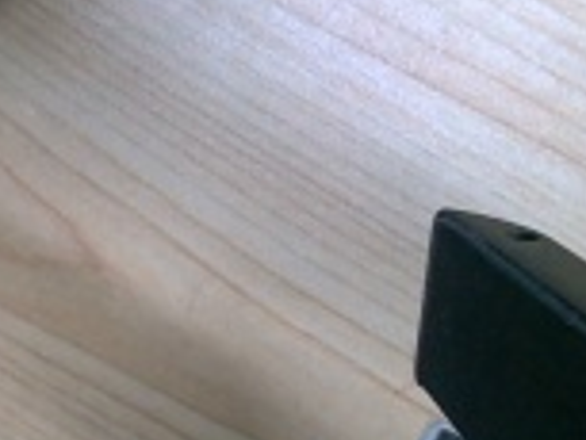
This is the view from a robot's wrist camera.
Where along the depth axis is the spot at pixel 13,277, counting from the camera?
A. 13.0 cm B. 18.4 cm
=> A
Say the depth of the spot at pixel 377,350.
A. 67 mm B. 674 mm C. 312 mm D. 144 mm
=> D
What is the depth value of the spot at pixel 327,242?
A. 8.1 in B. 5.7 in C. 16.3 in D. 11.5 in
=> B
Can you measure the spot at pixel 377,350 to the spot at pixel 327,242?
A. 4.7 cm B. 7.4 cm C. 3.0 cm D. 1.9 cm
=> D
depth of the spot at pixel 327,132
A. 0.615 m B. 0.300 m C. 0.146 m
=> C
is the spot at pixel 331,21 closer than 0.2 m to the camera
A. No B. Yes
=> B
